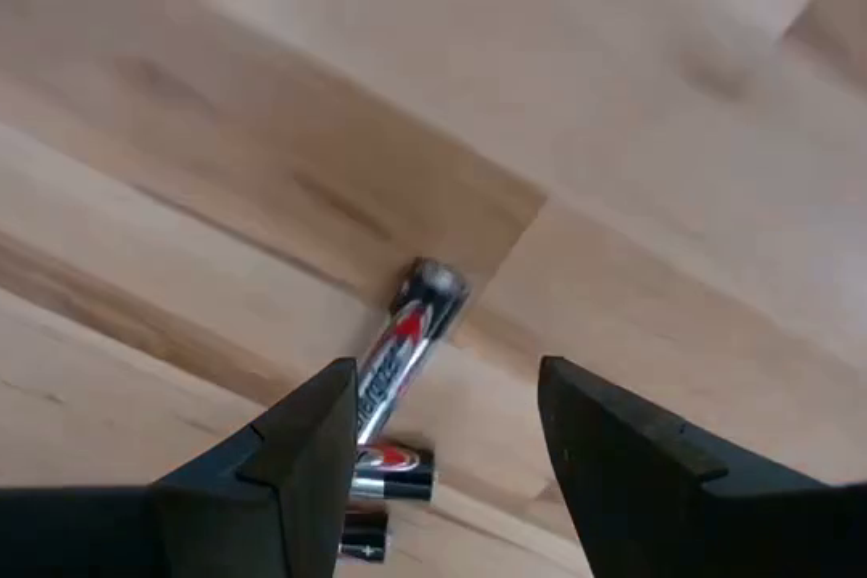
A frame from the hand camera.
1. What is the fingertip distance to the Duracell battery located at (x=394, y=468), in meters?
0.044 m.
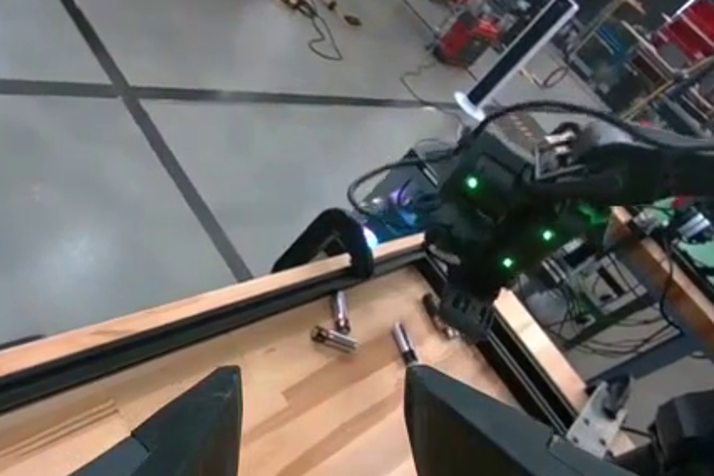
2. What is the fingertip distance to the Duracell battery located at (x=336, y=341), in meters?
0.448 m.
